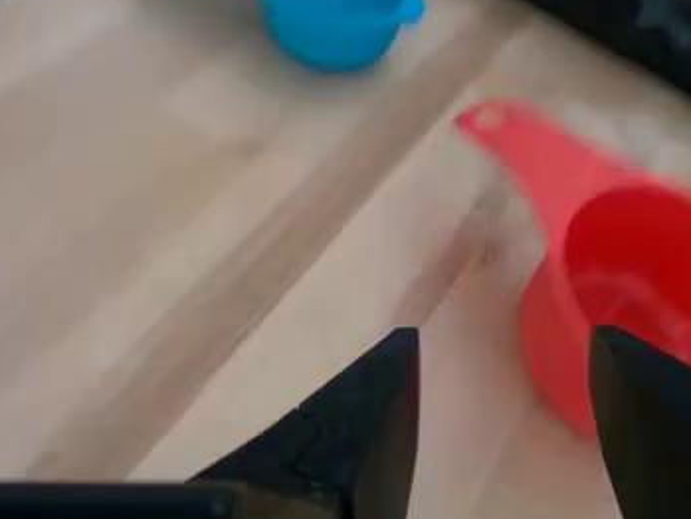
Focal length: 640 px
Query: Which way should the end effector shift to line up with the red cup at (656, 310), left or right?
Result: Right.
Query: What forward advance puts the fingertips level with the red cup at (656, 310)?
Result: About 5.2 inches.
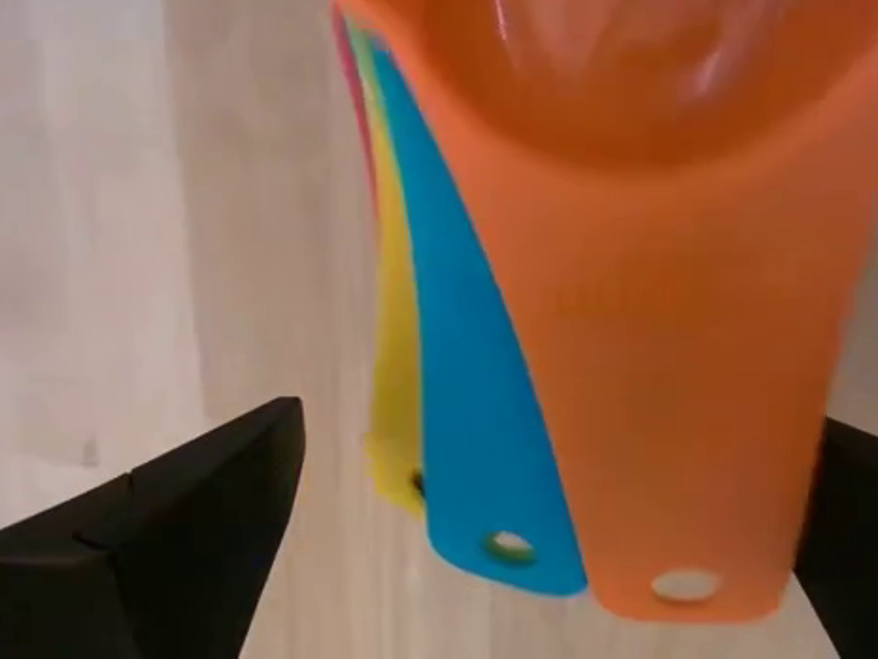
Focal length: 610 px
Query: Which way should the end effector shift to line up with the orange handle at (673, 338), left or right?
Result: Right.
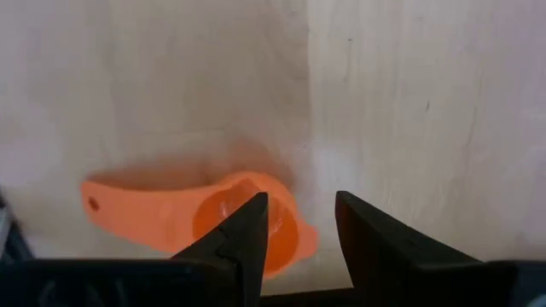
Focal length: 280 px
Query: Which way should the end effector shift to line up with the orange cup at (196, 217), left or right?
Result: Left.
